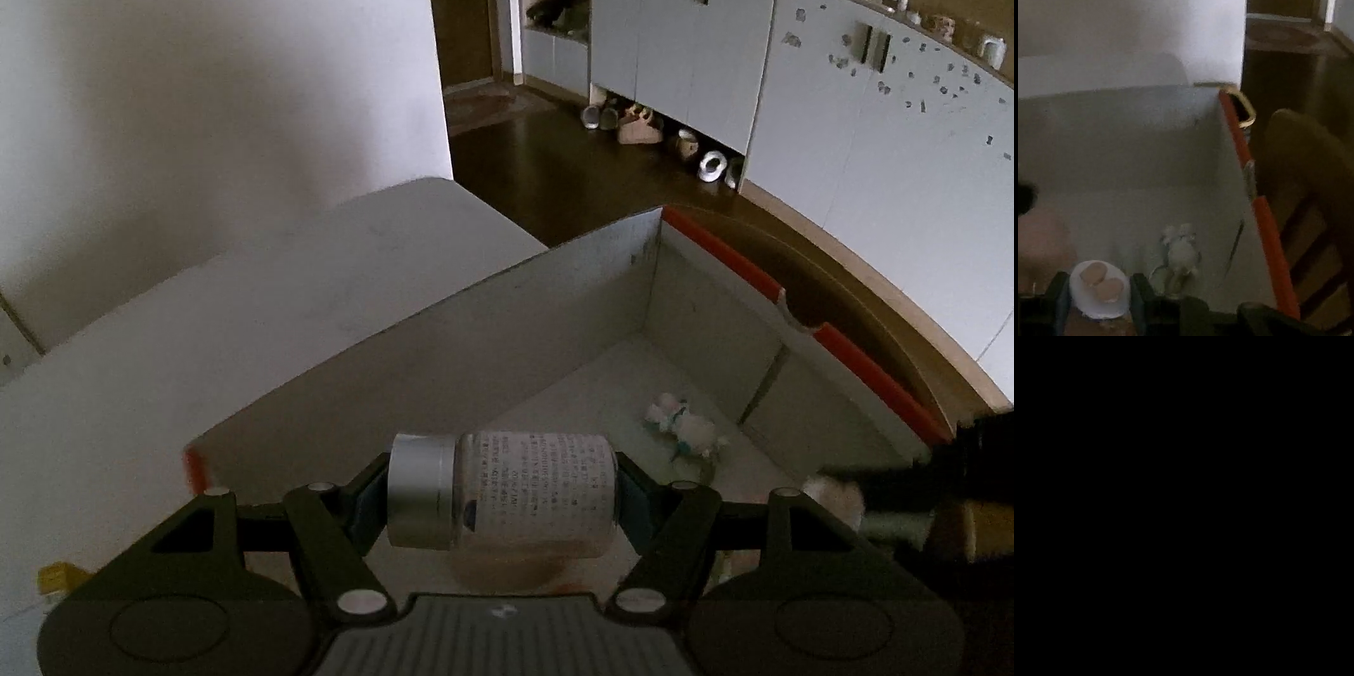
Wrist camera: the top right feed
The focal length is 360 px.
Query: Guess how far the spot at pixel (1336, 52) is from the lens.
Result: 241.0 centimeters
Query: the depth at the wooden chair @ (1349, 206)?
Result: 32.5 centimeters
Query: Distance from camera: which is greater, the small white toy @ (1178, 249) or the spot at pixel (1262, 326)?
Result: the small white toy @ (1178, 249)
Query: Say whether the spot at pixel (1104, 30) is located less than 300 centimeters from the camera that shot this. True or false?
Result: true
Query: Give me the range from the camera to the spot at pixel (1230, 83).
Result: 138.4 centimeters
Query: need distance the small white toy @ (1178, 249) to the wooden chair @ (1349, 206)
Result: 17.9 centimeters
